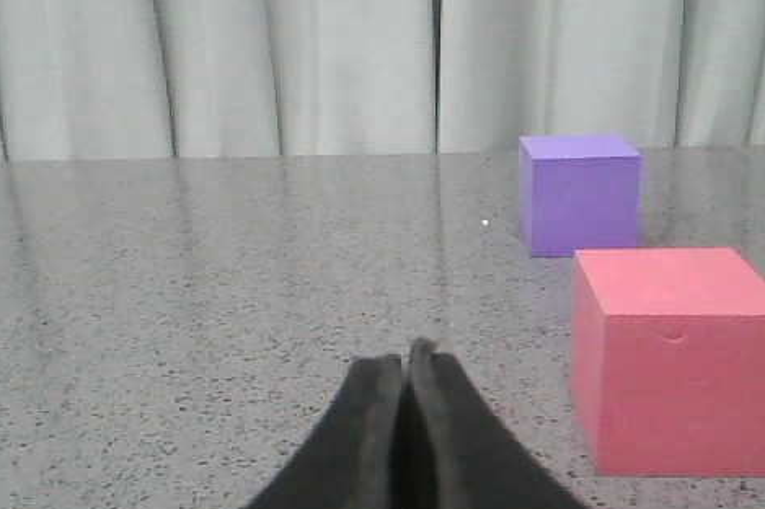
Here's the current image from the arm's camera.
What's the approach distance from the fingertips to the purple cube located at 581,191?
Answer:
33.2 cm.
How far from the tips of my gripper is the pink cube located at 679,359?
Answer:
16.9 cm.
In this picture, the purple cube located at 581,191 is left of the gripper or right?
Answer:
Right.
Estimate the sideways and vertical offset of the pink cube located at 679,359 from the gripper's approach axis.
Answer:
9.1 cm to the right, then 5.9 cm down.
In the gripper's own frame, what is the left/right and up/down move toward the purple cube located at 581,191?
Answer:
10.6 cm to the right, then 6.8 cm down.
